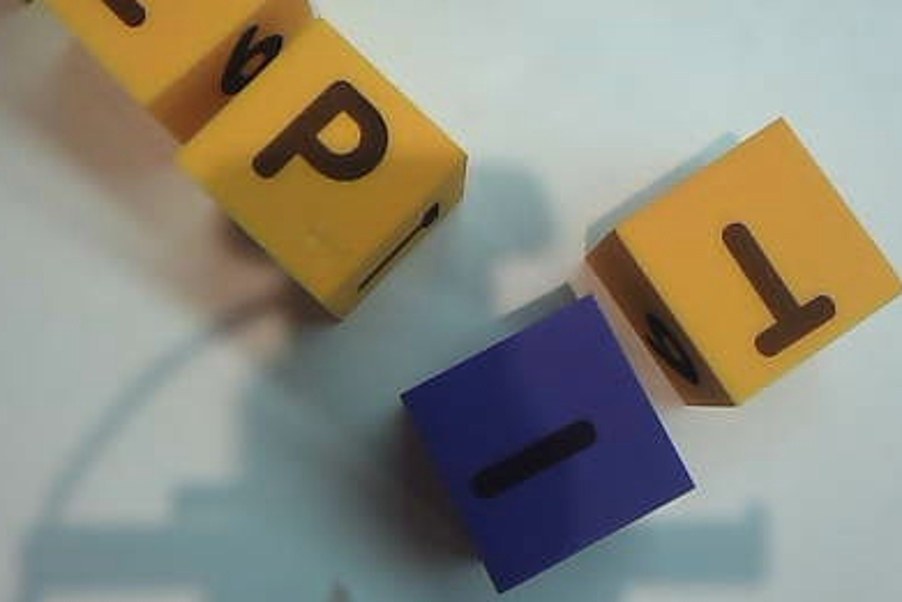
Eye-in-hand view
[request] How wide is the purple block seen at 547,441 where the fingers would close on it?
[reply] About 2 in.
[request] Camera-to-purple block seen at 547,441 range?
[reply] Close to 9 in.
